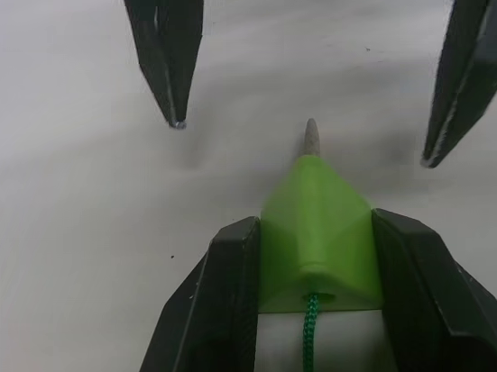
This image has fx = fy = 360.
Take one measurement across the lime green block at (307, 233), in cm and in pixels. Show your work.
Actual size ≈ 2.8 cm
Endpoints: (261, 235), (372, 231)
Size in the image = sqrt((372 - 261)^2 + (235 - 231)^2) = 111 px
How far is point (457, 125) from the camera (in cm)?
8.4
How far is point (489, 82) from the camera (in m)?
0.077
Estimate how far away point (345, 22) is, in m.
0.156
